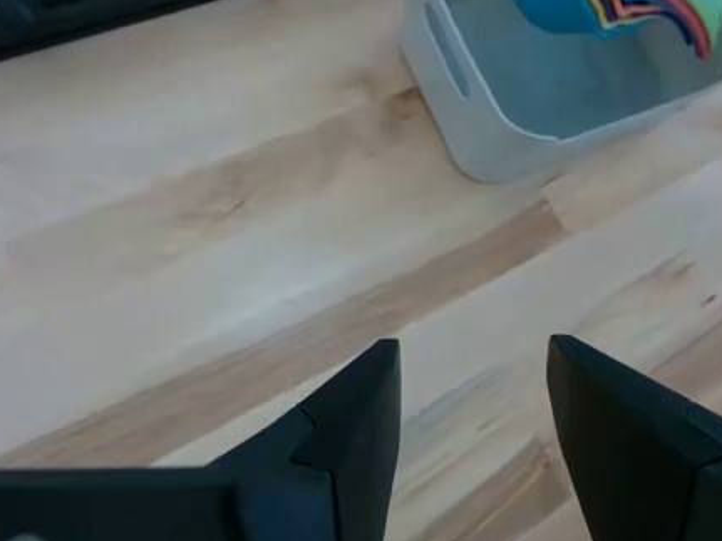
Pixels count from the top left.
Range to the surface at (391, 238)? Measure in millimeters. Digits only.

340

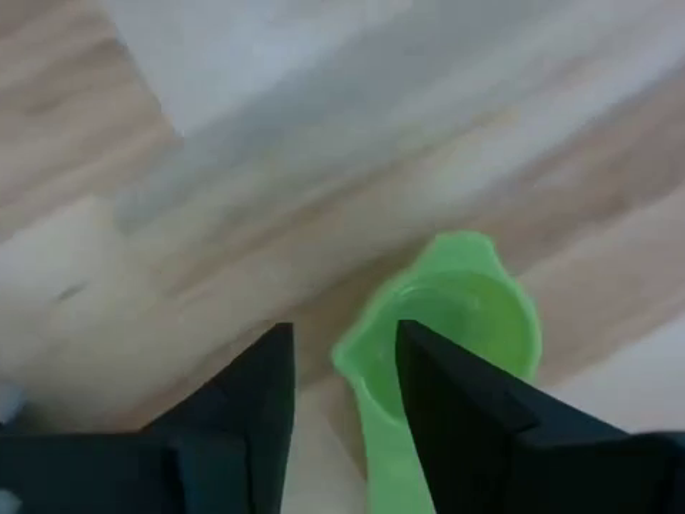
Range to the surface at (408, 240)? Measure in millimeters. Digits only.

153

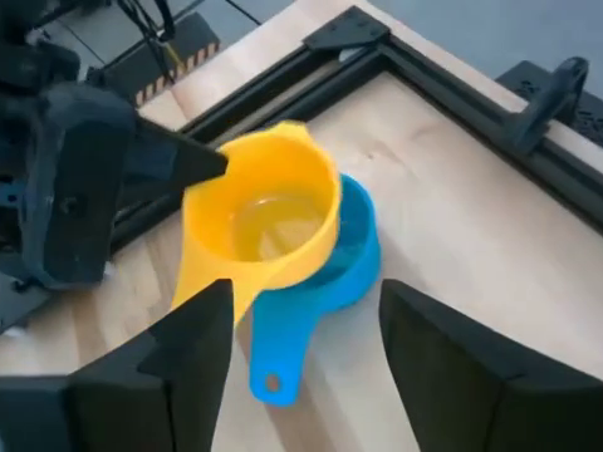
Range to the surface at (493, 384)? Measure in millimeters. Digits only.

63

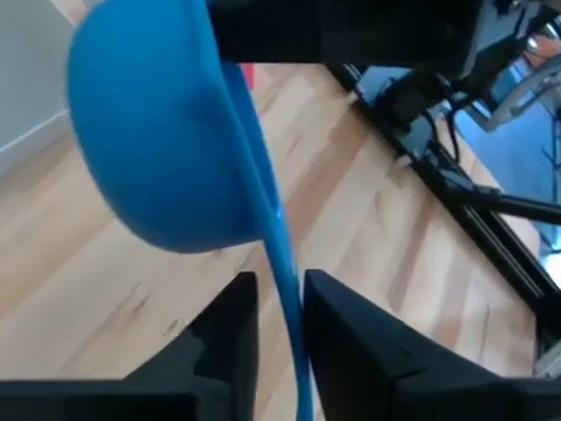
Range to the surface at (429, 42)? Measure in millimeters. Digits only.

144

